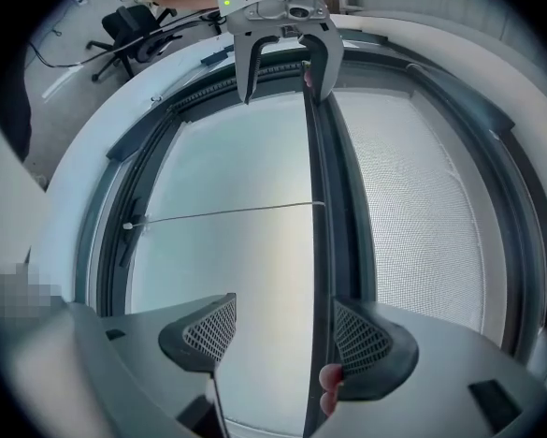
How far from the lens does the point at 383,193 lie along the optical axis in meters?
0.18

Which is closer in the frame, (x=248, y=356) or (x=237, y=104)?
(x=248, y=356)

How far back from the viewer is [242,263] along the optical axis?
0.20 meters

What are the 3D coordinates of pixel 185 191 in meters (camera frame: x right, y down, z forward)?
(-0.202, -0.065, 0.299)

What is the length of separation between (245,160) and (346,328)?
0.989 feet

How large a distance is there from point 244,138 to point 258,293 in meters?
0.32

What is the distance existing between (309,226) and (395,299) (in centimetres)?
15.9

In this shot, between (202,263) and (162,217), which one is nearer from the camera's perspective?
(202,263)

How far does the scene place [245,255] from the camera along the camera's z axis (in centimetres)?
20.7

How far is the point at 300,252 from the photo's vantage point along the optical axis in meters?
0.19

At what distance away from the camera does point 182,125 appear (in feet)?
1.38

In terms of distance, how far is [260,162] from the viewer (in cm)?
26.5

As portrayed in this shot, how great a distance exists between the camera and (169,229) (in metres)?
0.27

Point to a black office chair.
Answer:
(130, 25)

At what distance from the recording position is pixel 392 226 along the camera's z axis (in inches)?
6.45

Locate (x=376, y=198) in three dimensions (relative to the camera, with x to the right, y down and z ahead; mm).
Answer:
(156, -33, 184)

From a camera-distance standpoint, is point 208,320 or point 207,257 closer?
point 208,320

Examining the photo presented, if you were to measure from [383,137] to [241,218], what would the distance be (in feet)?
1.05
